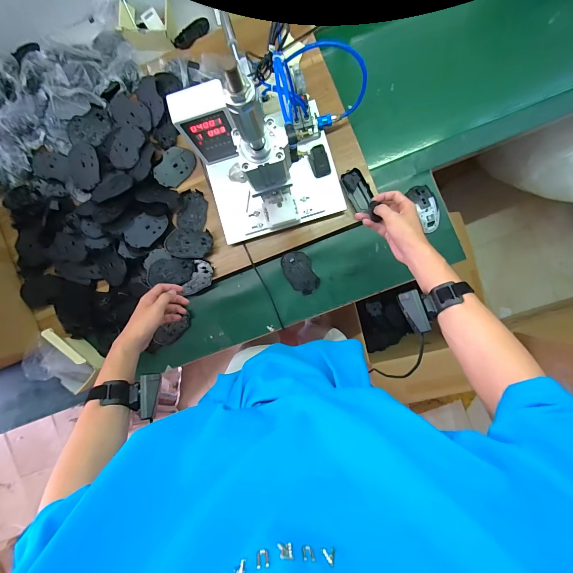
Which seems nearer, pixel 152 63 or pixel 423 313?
pixel 423 313

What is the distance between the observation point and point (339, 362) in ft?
1.66

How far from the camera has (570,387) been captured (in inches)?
40.20

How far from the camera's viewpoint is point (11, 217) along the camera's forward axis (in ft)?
2.63

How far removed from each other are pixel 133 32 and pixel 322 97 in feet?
1.69

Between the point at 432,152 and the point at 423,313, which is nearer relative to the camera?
the point at 423,313

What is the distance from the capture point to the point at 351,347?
541 mm

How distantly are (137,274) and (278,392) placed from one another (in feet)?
1.72

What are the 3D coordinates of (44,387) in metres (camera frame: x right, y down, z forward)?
(-0.672, 0.280, 0.800)

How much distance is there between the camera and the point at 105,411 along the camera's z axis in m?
0.42

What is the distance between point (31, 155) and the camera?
2.511 feet

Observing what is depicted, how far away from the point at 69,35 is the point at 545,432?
4.321ft

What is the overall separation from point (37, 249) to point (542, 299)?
6.421 feet

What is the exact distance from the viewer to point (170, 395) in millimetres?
1539

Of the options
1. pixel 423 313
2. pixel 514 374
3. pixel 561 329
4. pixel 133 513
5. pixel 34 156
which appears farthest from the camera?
pixel 561 329

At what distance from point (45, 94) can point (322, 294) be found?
0.87 meters

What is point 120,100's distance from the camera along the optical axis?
749mm

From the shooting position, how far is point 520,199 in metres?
1.30

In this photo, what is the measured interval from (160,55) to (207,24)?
16.5cm

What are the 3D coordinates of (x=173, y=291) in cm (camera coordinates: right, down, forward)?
(-22.2, 1.0, 56.7)

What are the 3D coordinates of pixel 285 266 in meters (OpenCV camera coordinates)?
(-0.002, -0.052, 0.746)

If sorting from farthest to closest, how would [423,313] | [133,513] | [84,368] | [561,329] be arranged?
[561,329]
[84,368]
[423,313]
[133,513]

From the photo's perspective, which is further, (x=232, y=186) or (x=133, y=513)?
(x=232, y=186)
